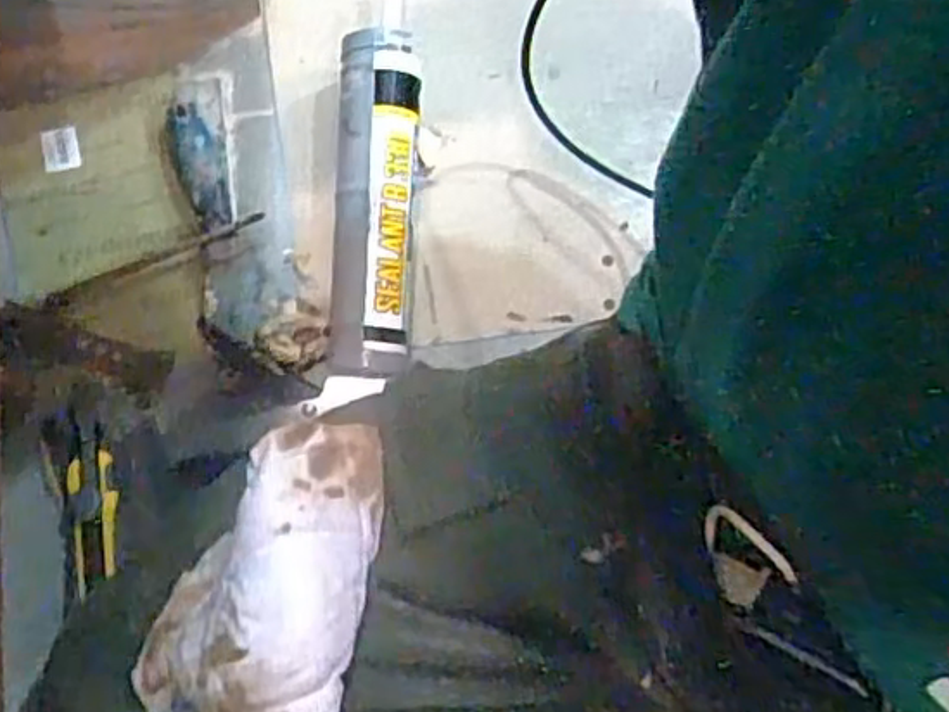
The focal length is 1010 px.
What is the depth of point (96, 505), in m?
0.62
